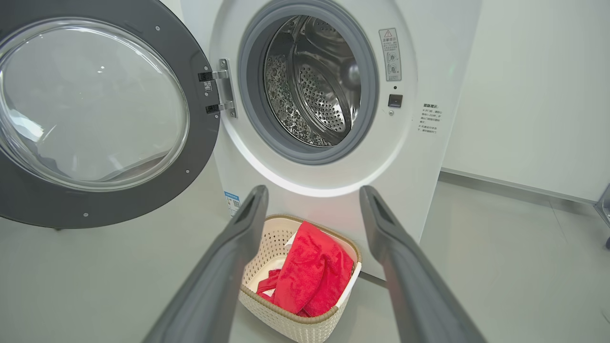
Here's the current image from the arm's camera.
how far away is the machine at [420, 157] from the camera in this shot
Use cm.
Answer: 39.4 cm
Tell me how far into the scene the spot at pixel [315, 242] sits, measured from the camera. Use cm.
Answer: 53.4 cm
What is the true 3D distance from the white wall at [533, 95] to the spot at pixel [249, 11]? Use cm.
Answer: 87.7 cm
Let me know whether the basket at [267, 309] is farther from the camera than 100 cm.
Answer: no
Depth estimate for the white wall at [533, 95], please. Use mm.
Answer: 702 mm
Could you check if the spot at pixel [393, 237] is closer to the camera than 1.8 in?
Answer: no
